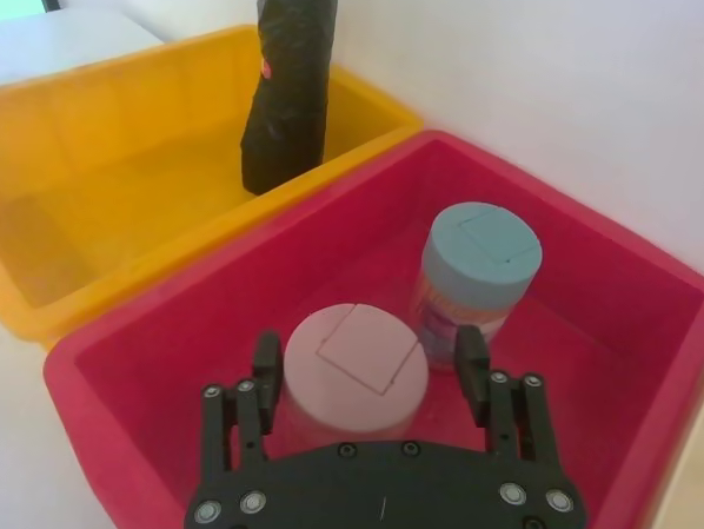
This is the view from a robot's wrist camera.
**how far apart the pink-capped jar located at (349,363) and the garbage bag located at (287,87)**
about 17.6 cm

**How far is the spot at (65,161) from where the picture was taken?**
about 30.5 cm

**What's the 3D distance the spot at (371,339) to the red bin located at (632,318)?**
about 16.1 cm

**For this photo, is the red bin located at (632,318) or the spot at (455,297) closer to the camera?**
the spot at (455,297)

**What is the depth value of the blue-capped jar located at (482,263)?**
about 19.3 cm

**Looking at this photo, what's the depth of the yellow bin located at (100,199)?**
about 30.5 cm

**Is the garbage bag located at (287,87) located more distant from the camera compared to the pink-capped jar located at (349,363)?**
yes

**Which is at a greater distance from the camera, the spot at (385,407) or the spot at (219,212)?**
the spot at (219,212)

